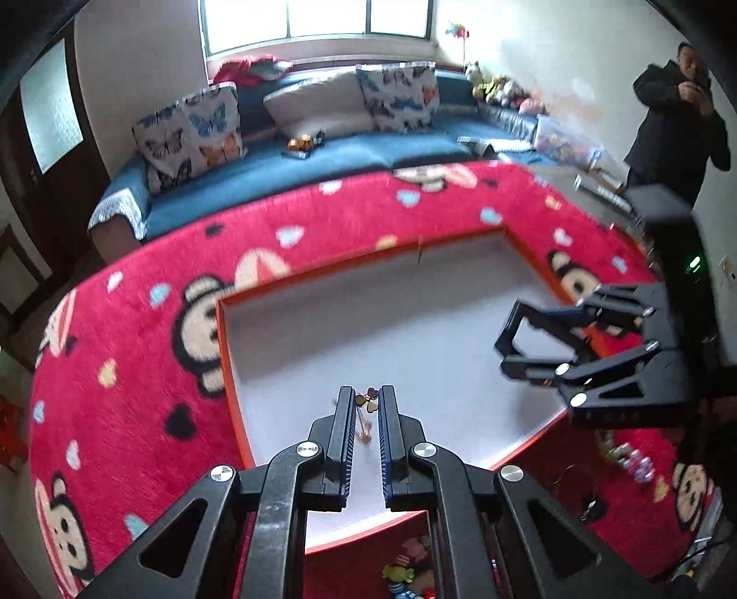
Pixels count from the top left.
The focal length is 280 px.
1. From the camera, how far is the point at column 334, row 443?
0.081 metres
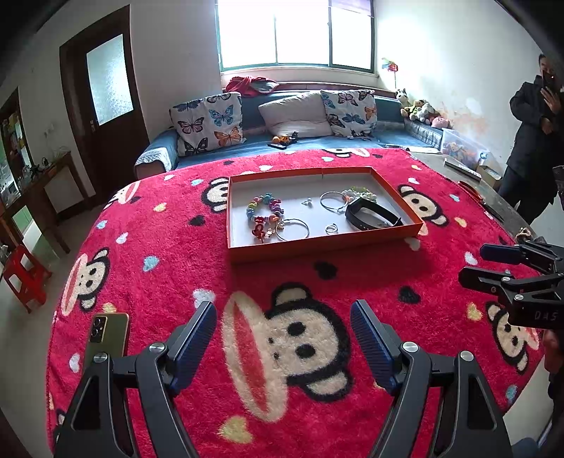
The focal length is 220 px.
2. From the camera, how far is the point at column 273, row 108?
1.545 metres
